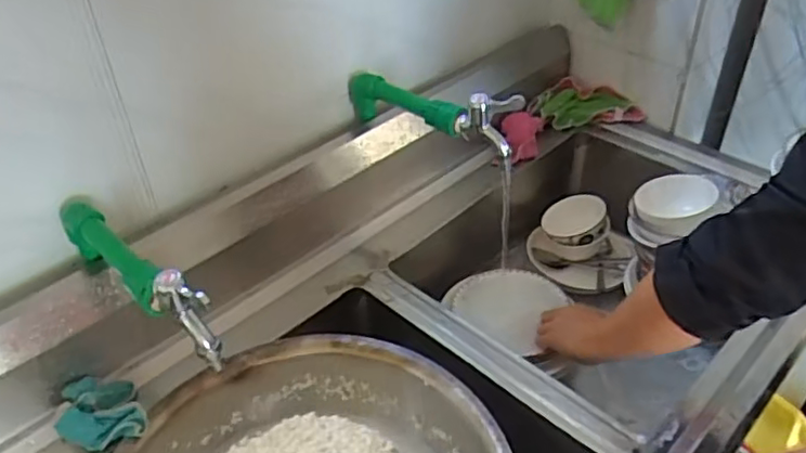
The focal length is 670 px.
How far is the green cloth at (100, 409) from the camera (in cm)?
72.4
